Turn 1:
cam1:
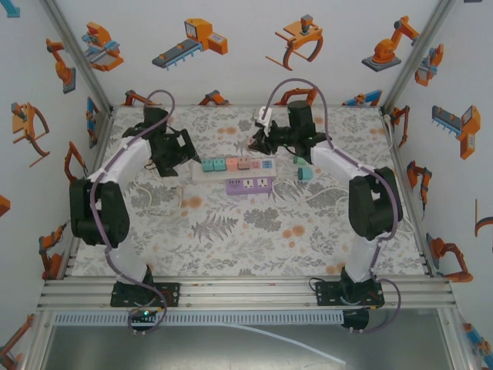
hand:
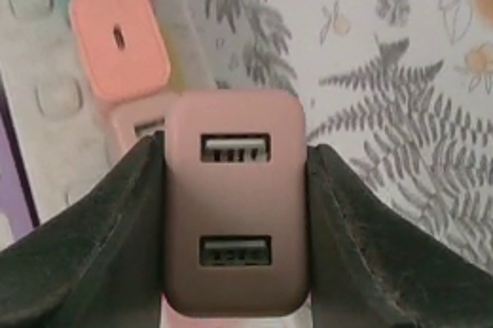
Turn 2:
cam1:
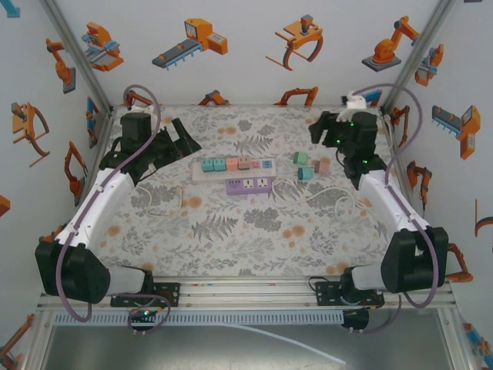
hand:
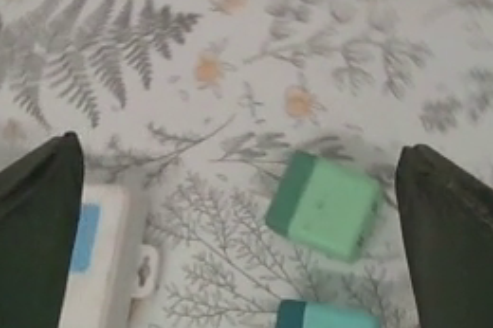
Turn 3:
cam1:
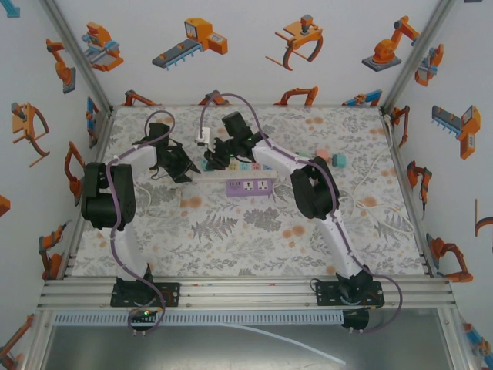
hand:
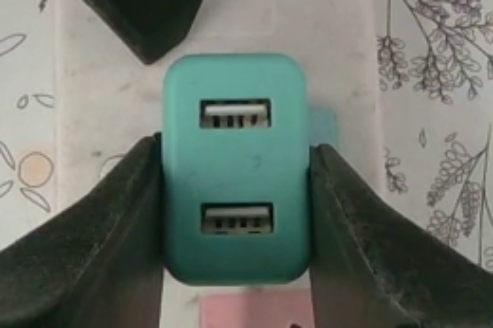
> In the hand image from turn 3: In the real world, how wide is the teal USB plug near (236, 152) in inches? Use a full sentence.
The true width of the teal USB plug near (236, 152) is 1.0 in.
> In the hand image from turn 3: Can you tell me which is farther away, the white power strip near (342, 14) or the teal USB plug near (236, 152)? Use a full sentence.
Seen from the camera, of the white power strip near (342, 14) and the teal USB plug near (236, 152) the further one is the white power strip.
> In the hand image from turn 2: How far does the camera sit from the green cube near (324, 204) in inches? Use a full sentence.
The image puts the green cube near (324, 204) at a depth of 13.8 in.
